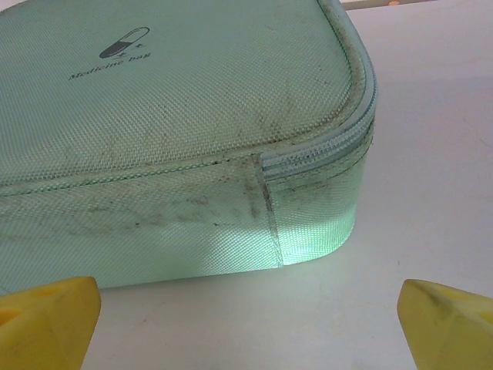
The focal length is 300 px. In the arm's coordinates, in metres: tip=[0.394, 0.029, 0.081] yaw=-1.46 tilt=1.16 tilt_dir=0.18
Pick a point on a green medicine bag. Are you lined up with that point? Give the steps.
Green medicine bag: pixel (177, 115)
Where the gripper would land if lowered vertically: (269, 342)
Gap right in the image ≈ -0.025 m
Gap up in the image ≈ 0.063 m
Image right, in the arm's axes = (cos(yaw), sin(yaw)) = (cos(-1.46), sin(-1.46)) = (0.111, -0.994)
Image up, in the arm's axes = (-sin(yaw), cos(yaw)) = (0.994, 0.111)
Move = gap right × image right + gap up × image up = -0.025 × (0.111, -0.994) + 0.063 × (0.994, 0.111) = (0.060, 0.032) m
Target = tip + move = (0.394, 0.029) + (0.060, 0.032) = (0.454, 0.061) m
Distance to move = √(0.060² + 0.032²) = 0.068 m
Lined up (within 0.02 m)? 0.068 ≥ 0.02, so no
